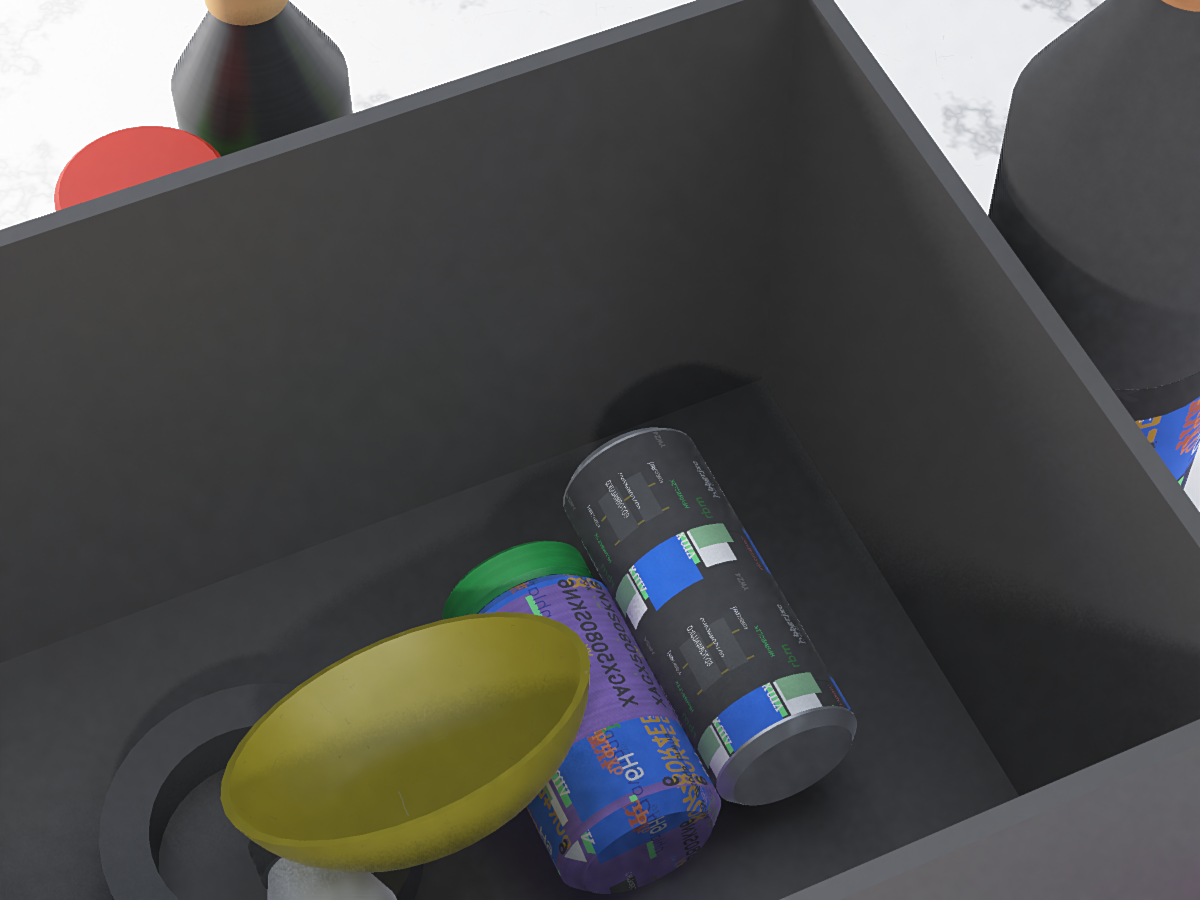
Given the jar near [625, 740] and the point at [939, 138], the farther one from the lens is the point at [939, 138].
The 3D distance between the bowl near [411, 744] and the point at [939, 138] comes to 388 mm.
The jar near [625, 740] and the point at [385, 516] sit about 166 mm from each other.
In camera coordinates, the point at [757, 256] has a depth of 934 mm.
